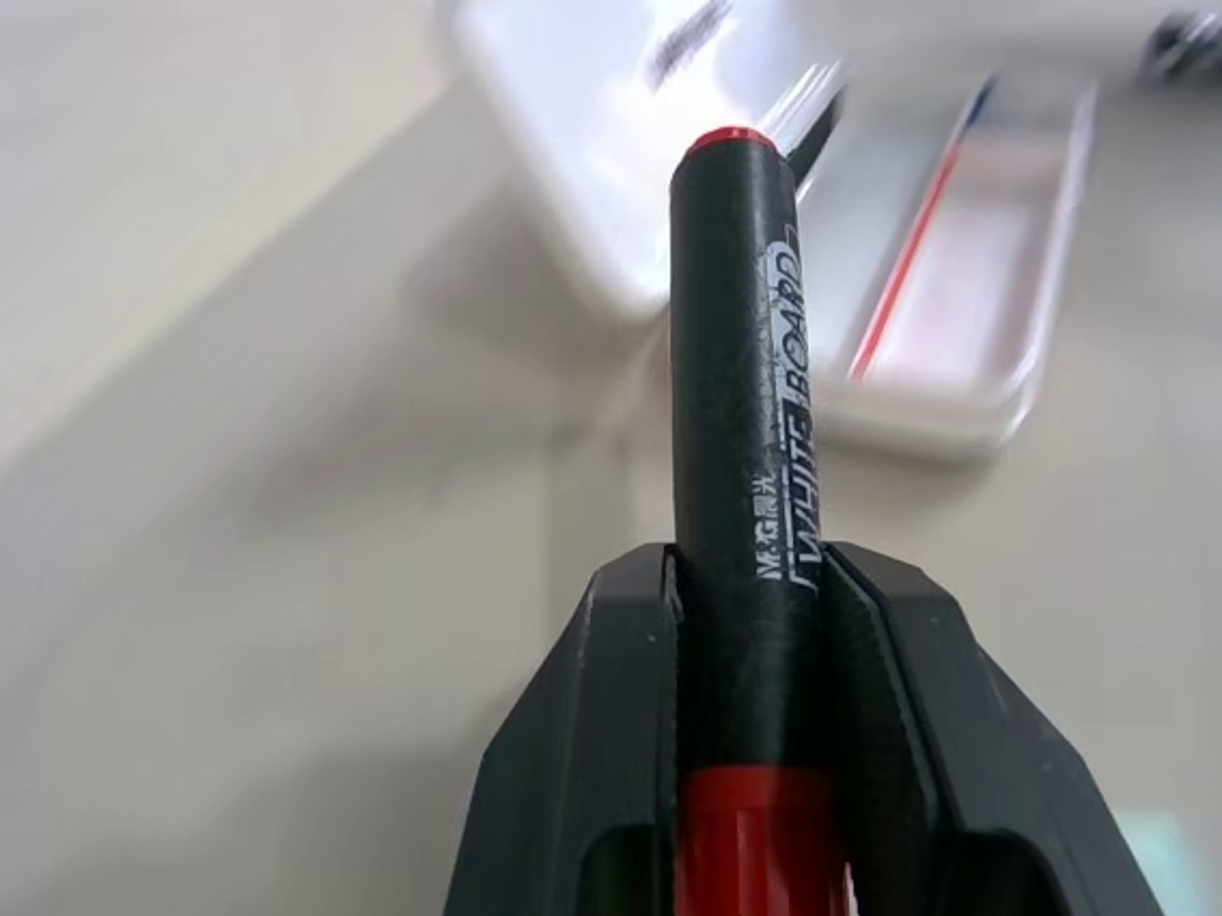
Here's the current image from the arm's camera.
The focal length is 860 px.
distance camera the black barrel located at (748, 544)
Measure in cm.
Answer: about 9.1 centimetres
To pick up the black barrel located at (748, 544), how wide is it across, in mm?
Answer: about 16 millimetres
